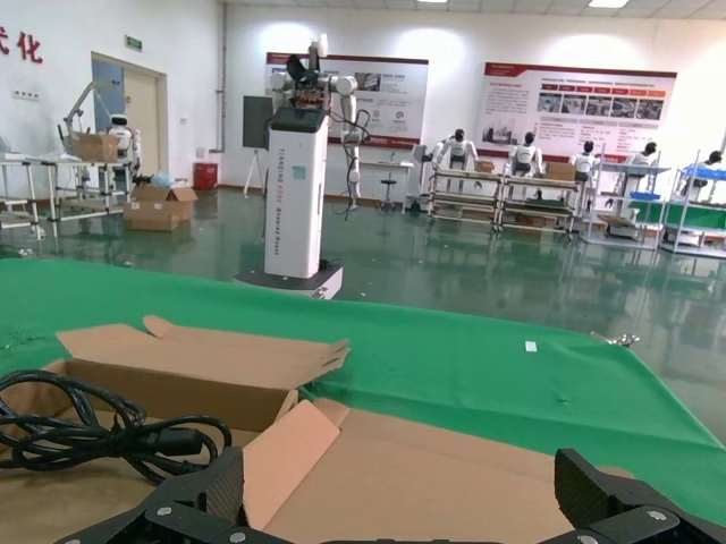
Prompt: How far off is pixel (314, 397) from whoever took this picture?
Response: The camera is separated from pixel (314, 397) by 0.51 metres.

Prompt: What's the camera depth reading for pixel (49, 351)?
Response: Pixel (49, 351) appears at a camera distance of 0.56 metres.

Prompt: Which is nearest the camera out of pixel (506, 45) and pixel (694, 453)?
Response: Between pixel (506, 45) and pixel (694, 453), the one closer to the camera is pixel (694, 453).

Prompt: From this vantage point, how far off is pixel (188, 198)?
Response: Judging by eye, pixel (188, 198) is 5.32 metres from the camera.

